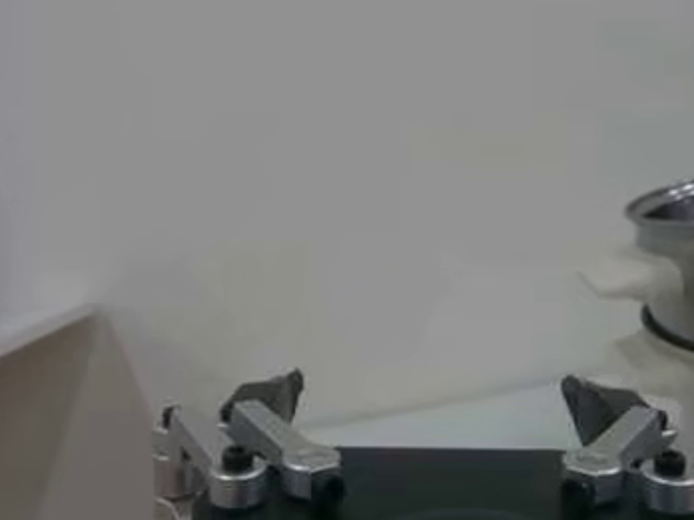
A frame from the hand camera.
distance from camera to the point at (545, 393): 72.1 centimetres
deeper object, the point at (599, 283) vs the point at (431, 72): The point at (431, 72)
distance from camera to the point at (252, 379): 82.7 centimetres
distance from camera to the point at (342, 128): 75.6 centimetres
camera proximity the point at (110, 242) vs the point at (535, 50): The point at (535, 50)
